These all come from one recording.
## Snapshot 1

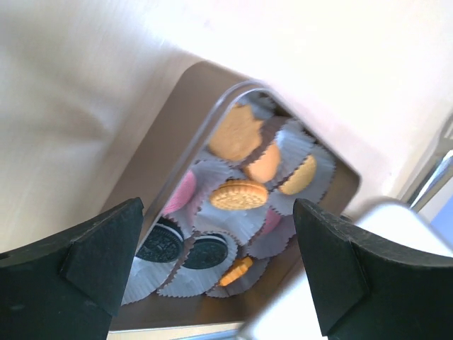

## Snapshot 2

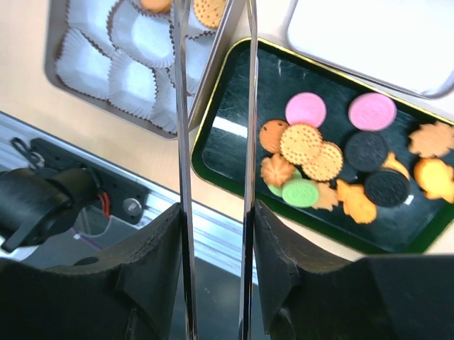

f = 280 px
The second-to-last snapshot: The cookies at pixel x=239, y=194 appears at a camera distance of 21.7 cm.
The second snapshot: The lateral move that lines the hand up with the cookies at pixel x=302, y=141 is 9.0 cm to the right.
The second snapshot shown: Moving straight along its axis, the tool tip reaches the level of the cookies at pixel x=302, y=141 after 14.9 cm.
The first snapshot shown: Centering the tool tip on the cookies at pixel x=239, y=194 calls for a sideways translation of 1.5 cm to the right.
